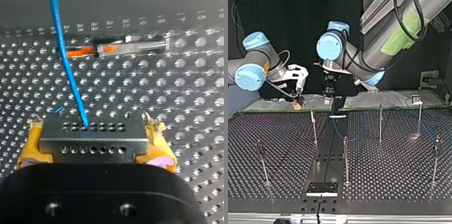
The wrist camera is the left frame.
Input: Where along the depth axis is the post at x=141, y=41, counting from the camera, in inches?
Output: 13.0in
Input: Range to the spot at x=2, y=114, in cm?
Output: 45.4cm
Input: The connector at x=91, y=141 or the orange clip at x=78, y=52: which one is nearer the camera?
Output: The connector
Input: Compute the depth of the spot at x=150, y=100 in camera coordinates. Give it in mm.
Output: 342mm
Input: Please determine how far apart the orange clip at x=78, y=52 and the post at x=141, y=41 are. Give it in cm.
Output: 8.2cm
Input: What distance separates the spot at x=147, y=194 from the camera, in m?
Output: 0.076m
